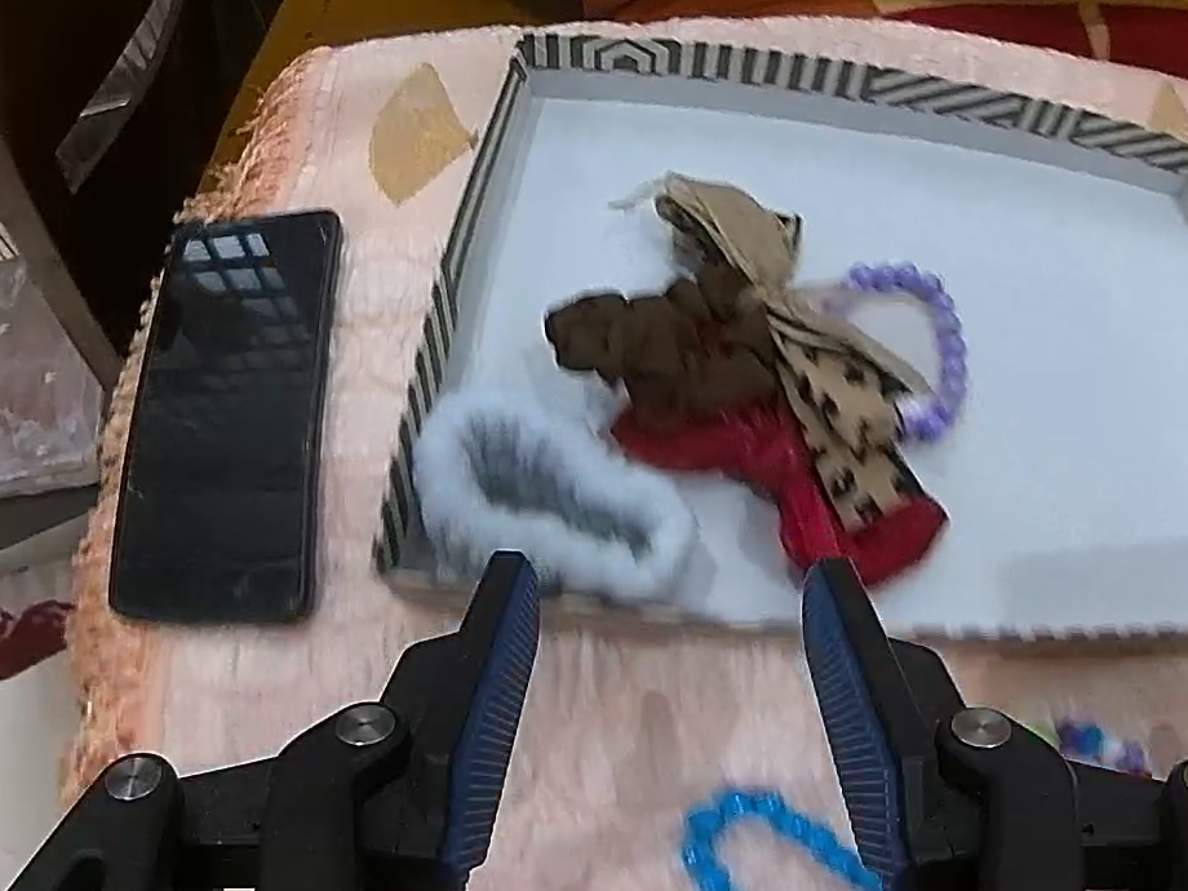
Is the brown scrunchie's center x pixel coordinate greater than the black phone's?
yes

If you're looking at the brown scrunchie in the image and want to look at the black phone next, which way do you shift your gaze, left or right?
left

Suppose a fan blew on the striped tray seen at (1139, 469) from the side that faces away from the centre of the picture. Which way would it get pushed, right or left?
left

